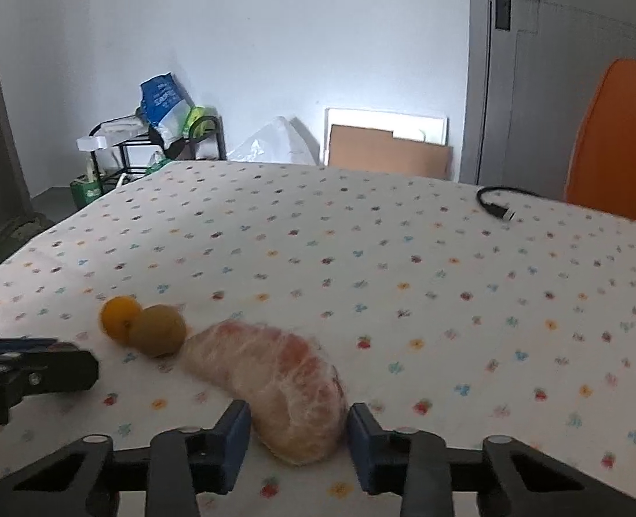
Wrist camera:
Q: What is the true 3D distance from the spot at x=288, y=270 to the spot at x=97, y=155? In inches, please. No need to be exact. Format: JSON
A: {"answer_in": 78}
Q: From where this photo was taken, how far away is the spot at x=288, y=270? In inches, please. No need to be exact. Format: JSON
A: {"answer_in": 10}
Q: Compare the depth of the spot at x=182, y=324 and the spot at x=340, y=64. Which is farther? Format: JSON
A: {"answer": "spot at x=340, y=64"}
